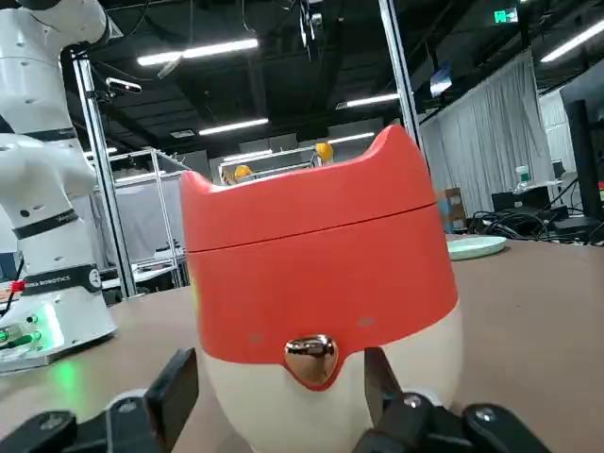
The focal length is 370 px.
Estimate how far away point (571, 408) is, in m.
0.235
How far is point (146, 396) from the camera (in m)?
0.109
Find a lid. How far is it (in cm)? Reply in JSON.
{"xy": [382, 183], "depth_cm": 18.1}
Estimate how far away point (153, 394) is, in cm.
11.0
